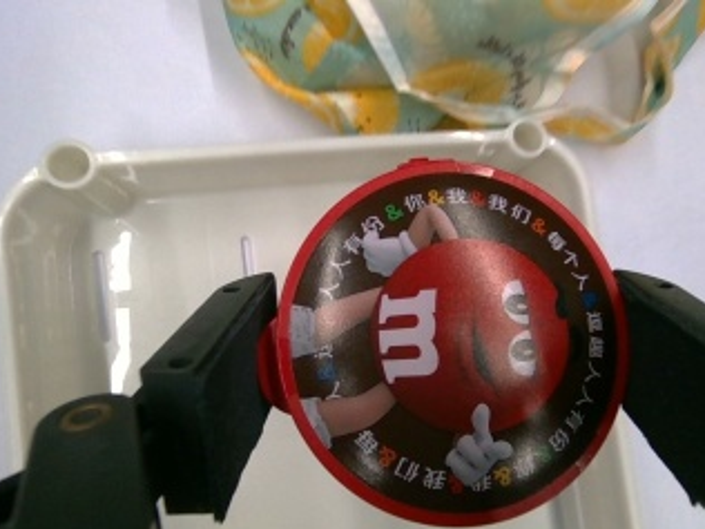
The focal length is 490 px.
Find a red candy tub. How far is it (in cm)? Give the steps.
Position in the image: (454, 344)
Opposite edges: (279, 343), (625, 343)
Span in pixels = 625 - 279 = 346 px
Actual span ~ 6.1 cm
Depth = focal length * actual span / span in pixels = 490 * 6.1 / 346 = 8.6 cm
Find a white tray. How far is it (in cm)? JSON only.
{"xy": [39, 291], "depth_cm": 16.5}
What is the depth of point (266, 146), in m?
0.170
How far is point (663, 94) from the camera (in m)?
0.231
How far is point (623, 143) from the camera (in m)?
0.243
